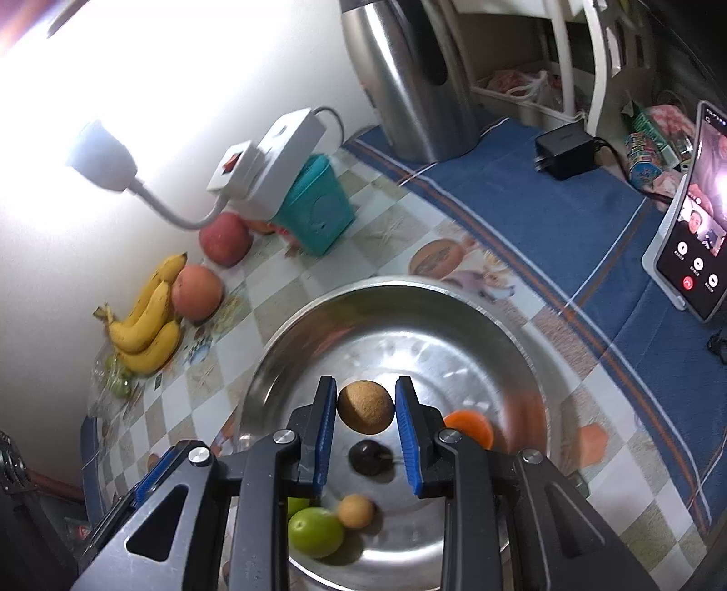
Question: Looking at this photo, would you say the brown fruit at pixel (365,406) is nearer to the camera than the dark fruit at pixel (368,457)?
Answer: yes

Question: From where this photo was taken, how far away is the spot at pixel (317,452) in cm? Round it.
Answer: 8 centimetres

Question: Along the viewing direction, how far away is the spot at pixel (591,369) in cm? Round it.
Answer: 14 centimetres

Question: Depth check: is the spot at pixel (217,113) in front of the spot at pixel (381,406) from the camera's point of view?
Answer: no

